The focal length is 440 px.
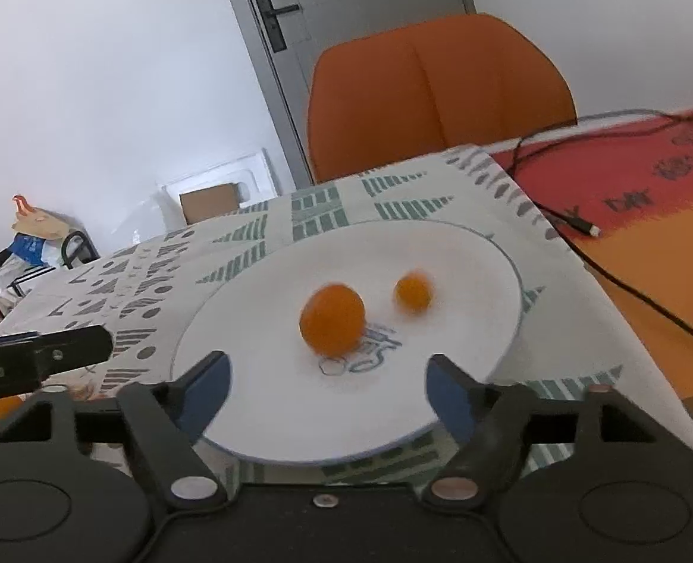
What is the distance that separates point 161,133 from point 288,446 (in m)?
1.702

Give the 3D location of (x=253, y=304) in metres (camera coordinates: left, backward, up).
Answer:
(0.065, -0.305, -0.016)

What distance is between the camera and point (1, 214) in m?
1.669

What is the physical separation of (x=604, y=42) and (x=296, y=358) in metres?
0.985

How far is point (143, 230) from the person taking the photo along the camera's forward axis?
5.231 feet

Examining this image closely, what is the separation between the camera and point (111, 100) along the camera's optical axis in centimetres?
149.6

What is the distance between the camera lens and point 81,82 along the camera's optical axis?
1437mm

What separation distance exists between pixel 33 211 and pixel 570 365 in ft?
6.981

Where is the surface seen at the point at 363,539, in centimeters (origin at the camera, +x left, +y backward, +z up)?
(-0.2, -5.0, -3.3)

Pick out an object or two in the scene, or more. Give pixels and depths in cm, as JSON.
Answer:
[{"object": "orange chair", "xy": [438, 94], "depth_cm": 72.8}, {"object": "white plate", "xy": [462, 266], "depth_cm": 26.7}]

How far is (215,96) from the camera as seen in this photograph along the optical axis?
1.539 meters

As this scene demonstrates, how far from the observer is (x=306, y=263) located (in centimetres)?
32.4

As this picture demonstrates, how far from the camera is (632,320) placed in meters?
0.222

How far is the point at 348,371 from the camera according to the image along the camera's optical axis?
0.252 m

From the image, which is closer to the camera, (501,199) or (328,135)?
(501,199)

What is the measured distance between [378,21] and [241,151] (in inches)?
29.02

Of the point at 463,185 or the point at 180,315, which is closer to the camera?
the point at 180,315

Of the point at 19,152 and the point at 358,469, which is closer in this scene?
the point at 358,469
